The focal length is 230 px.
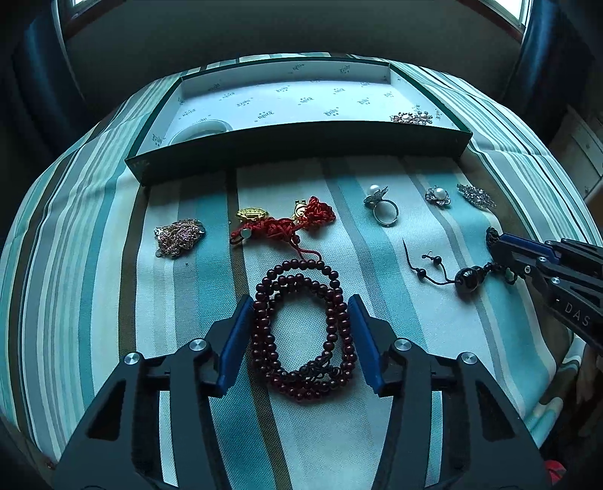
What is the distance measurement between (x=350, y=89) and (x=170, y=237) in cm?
29.2

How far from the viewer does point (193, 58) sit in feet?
1.534

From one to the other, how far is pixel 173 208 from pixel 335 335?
0.147 metres

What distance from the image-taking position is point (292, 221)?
13.7 cm

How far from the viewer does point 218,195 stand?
16.6 centimetres

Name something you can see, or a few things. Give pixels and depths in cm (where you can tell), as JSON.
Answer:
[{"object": "rhinestone brooch", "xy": [475, 195], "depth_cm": 16.3}, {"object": "pearl ring", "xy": [380, 207]}, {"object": "pearl flower", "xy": [437, 195], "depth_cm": 16.2}, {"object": "white bangle", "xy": [199, 130]}, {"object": "pink-gold chain", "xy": [176, 238]}, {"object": "green tray", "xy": [301, 139], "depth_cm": 16.7}]

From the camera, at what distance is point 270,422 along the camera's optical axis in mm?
92

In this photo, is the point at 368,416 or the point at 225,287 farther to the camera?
the point at 225,287

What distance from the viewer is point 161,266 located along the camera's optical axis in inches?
5.31

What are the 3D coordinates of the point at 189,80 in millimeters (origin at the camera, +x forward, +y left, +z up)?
(249, 165, 240)

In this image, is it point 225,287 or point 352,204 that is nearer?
point 225,287

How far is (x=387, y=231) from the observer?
149 mm

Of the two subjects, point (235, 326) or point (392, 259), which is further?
point (392, 259)

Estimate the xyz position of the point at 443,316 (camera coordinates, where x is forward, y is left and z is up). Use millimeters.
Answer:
(120, -88, -45)

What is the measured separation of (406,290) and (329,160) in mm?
121

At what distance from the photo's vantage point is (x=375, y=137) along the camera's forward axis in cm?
17.2

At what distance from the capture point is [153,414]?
52 mm

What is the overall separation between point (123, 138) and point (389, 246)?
345 mm
